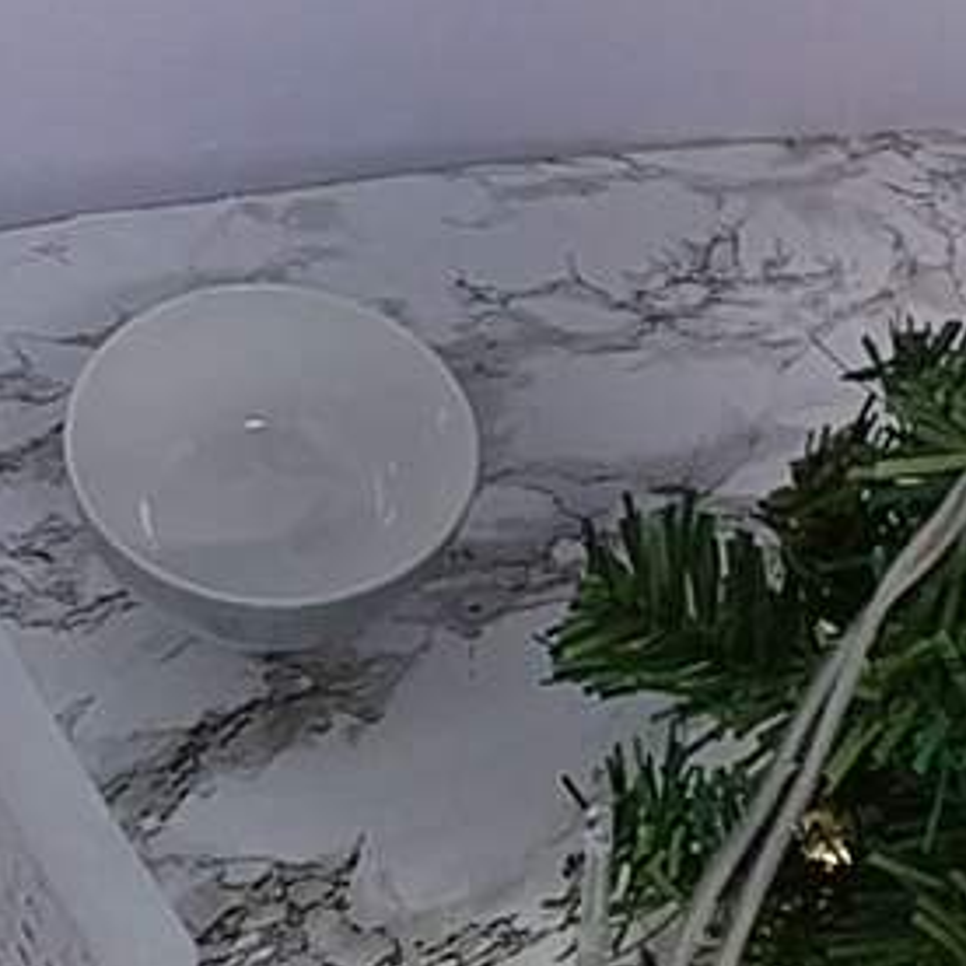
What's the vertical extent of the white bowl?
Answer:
Its top is 2.6 inches up.
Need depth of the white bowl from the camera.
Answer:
Roughly 14.2 inches.
